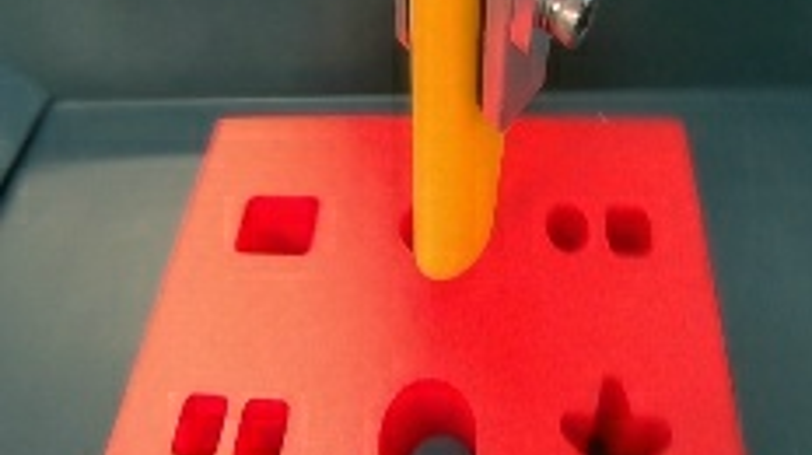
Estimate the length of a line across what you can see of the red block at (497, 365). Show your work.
True size ≈ 22.8 cm
Endpoints: (138, 365), (726, 365)
Apparent size = 726 - 138 = 588 px
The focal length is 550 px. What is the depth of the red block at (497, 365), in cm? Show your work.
Distance from the camera = focal length * true size / apparent size = 550 * 22.8 / 588 = 21.3 cm
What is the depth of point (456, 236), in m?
0.179
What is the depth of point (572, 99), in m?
0.330
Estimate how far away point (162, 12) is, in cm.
33.3
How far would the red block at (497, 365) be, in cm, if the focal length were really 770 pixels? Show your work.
Distance from the camera = focal length * true size / apparent size = 770 * 22.8 / 588 = 29.9 cm
